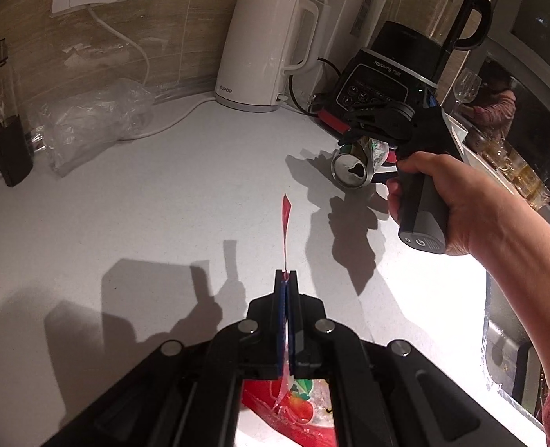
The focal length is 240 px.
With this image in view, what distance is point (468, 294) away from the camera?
25.9cm

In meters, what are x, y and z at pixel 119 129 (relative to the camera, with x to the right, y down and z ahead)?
(-0.220, -0.130, 0.269)

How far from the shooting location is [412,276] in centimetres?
25.9

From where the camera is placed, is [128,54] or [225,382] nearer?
[225,382]

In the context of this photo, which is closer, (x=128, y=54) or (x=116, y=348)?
(x=116, y=348)

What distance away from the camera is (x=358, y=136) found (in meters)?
0.283

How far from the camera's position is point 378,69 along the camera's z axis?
0.341 metres

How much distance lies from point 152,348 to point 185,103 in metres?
0.427

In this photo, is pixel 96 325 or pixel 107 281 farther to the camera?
pixel 107 281

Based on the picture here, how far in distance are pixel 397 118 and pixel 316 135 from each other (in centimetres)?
23.8

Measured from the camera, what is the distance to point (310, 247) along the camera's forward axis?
25.3 cm

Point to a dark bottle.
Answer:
[4, 116]

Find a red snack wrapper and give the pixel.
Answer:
(285,218)

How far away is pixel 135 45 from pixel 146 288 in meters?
0.387

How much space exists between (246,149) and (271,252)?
0.179 meters

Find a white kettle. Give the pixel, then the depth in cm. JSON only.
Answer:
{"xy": [265, 46], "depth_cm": 34.2}

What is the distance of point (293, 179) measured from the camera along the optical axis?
32.2cm

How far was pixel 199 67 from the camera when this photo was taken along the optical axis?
0.427m

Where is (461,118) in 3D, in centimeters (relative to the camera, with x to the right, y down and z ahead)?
(58.3, -33.3, 53.6)

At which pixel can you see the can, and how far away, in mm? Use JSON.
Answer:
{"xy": [353, 165], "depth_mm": 308}

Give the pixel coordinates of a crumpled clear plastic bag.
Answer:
(89, 120)

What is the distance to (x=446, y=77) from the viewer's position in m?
0.397
